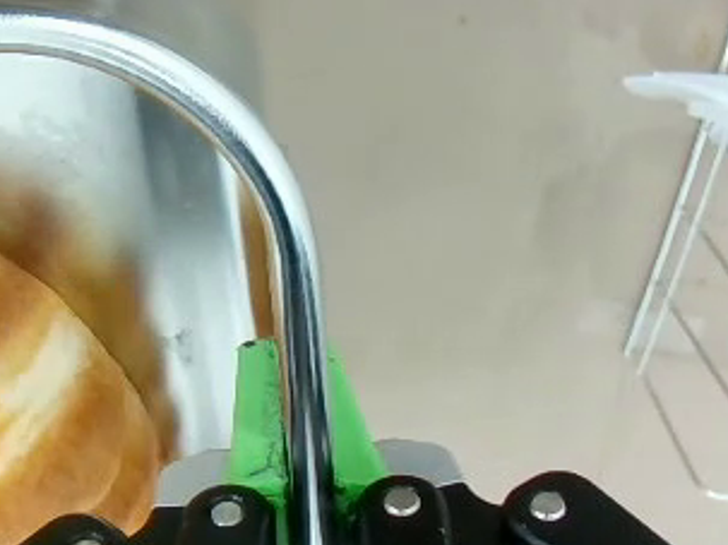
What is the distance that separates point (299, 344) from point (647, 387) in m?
0.335

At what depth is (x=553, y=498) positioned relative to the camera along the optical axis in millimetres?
107

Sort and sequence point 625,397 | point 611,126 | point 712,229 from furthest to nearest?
point 625,397, point 712,229, point 611,126

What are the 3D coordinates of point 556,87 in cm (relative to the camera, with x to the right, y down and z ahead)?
(7.7, -7.2, 33.8)

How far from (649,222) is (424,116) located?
0.111 m

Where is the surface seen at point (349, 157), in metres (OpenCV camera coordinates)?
(-0.006, -0.046, 0.352)

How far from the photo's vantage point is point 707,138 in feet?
1.141

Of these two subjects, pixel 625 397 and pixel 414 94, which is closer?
pixel 414 94

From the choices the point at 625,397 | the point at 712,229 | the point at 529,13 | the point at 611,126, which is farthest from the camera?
the point at 625,397

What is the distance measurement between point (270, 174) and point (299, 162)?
250 mm

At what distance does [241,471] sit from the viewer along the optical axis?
115 mm

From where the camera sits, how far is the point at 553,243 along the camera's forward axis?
1.225 feet

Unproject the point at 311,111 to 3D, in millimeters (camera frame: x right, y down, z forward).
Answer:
(-21, -63, 343)

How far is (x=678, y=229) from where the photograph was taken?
0.370 m

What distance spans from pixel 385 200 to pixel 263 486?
257 millimetres

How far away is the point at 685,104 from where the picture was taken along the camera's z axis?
1.113ft

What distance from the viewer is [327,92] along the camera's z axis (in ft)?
1.112

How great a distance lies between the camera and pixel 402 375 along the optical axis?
407 mm

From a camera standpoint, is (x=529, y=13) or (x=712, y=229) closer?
(x=529, y=13)

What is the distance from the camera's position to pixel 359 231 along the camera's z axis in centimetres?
36.9

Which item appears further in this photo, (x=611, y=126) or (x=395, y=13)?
(x=611, y=126)

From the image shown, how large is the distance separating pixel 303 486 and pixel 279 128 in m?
0.242

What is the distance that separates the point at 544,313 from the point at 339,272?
94mm
